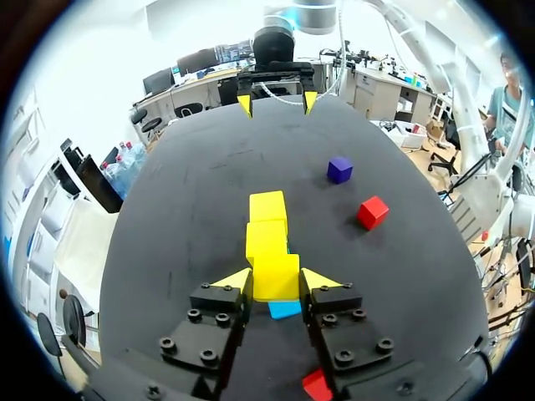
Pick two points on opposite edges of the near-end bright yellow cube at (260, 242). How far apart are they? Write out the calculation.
Physical size ≈ 3.0 cm
Edge pixels: (245, 244), (285, 241)
Size in pixels = √((285 − 245)² + (244 − 241)²) = 40 px
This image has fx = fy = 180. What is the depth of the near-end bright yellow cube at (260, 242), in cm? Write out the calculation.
Depth = focal length × physical size / size in pixels = 180 × 3.0 / 40 = 13.5 cm
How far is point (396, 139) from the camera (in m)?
1.489
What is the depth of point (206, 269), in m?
0.206
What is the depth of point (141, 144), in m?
1.424
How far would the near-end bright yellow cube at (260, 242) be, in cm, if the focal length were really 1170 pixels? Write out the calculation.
Depth = focal length × physical size / size in pixels = 1170 × 3.0 / 40 = 87.8 cm
